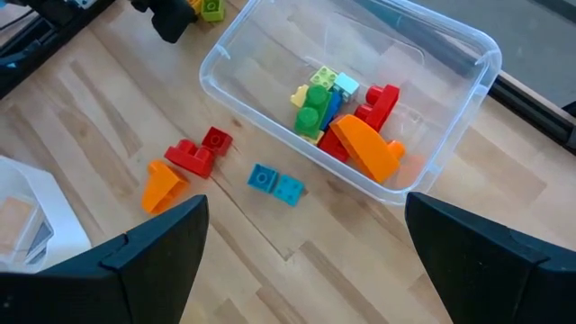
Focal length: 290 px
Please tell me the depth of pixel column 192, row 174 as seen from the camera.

Its depth is about 44.0 centimeters.

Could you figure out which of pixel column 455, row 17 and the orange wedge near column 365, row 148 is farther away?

I'd go with pixel column 455, row 17.

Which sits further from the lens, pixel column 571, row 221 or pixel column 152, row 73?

Pixel column 152, row 73 is more distant.

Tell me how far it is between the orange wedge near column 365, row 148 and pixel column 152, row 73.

Estimated: 37.9 centimeters.

